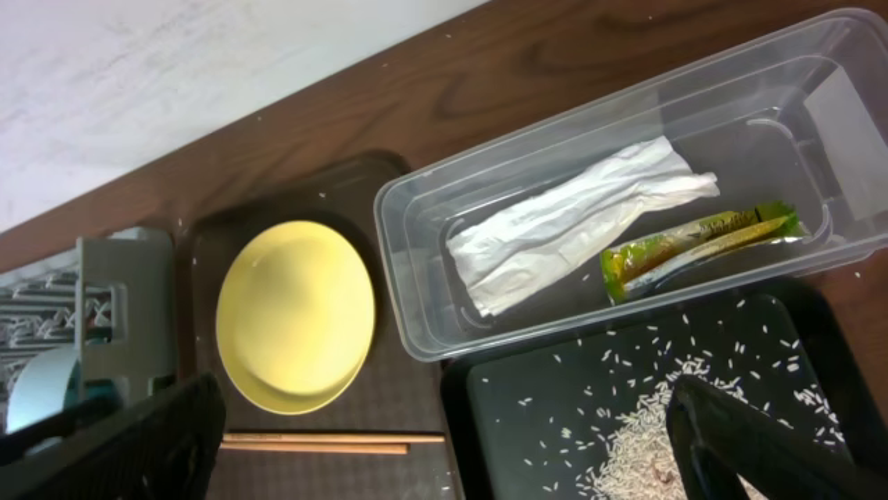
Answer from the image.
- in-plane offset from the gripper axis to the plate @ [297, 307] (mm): left by 147 and down by 174
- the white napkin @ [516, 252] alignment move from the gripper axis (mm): right by 62 and down by 88
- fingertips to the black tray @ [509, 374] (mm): 298
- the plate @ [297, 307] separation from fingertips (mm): 392
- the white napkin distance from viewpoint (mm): 375
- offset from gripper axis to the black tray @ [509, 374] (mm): right by 57 and down by 182
